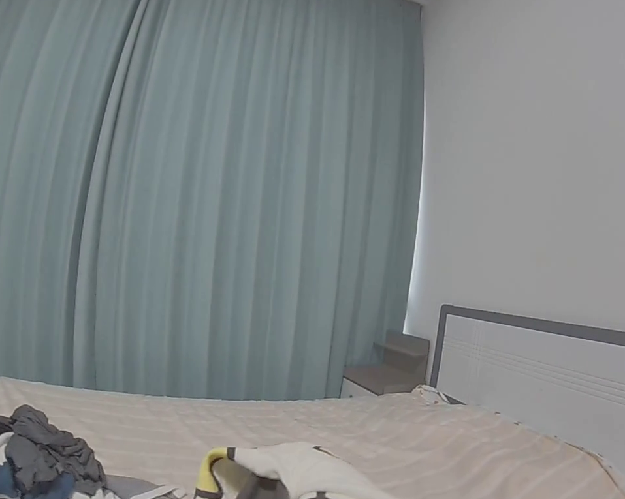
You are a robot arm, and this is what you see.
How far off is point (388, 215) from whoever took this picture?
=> Its depth is about 188.7 cm.
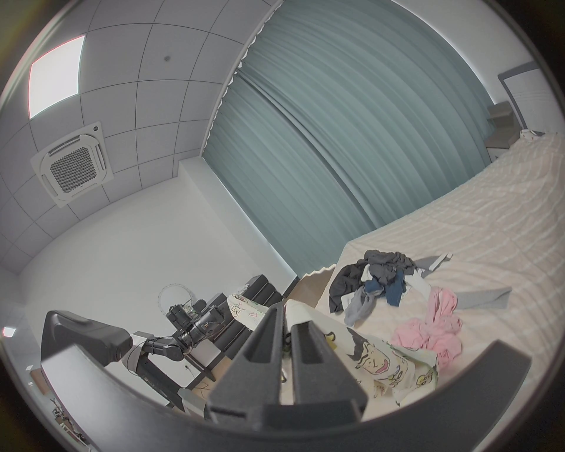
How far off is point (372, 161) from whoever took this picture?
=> Its depth is about 118.8 cm.
